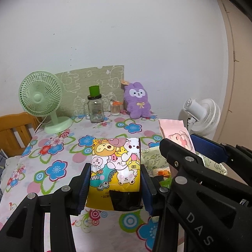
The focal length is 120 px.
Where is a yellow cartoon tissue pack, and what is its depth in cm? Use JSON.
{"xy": [115, 166], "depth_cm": 10.5}
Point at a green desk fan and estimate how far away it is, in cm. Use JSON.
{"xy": [40, 98], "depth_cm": 41.3}
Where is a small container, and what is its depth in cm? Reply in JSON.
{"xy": [116, 107], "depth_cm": 64.7}
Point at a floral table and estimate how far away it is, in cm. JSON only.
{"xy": [58, 147], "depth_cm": 46.1}
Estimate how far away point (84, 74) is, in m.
0.60
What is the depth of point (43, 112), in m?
0.47
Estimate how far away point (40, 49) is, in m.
0.45
